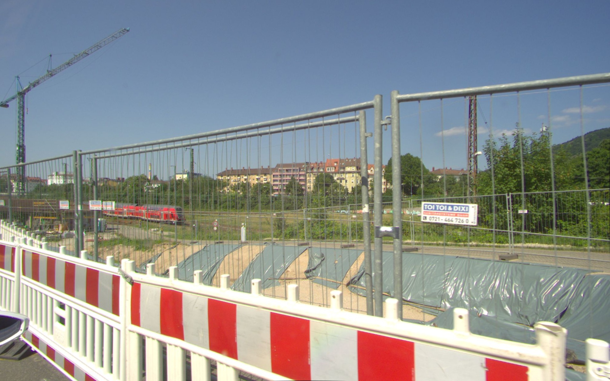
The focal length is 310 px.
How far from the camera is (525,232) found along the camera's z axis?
44.1 ft

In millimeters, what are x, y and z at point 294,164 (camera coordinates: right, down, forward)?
(-79, -214, 2165)

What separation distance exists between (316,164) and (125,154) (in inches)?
92.4

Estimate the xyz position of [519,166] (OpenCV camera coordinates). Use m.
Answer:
(9.66, -1.29, 14.05)

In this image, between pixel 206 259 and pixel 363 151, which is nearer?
pixel 363 151

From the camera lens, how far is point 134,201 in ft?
9.29

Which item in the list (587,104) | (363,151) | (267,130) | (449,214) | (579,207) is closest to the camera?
(587,104)

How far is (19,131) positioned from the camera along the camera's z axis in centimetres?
7196

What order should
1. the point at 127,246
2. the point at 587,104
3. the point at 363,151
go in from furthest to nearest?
the point at 127,246, the point at 363,151, the point at 587,104

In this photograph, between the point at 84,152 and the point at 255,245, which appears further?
the point at 255,245

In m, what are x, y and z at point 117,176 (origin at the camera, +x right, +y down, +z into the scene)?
(-2.01, -0.20, 3.33)

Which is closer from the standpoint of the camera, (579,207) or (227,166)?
(227,166)

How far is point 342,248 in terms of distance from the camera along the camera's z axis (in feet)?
46.8

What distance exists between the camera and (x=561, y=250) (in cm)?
1160

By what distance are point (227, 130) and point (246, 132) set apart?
0.74 feet

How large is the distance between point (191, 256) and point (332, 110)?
22813mm

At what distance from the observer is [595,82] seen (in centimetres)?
118

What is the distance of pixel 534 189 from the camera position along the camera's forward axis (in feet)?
44.9

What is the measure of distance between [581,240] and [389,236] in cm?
914

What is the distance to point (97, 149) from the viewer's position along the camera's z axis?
3100mm

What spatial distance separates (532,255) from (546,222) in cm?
410

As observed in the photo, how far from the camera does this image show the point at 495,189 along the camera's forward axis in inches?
572

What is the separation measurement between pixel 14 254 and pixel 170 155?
213 centimetres
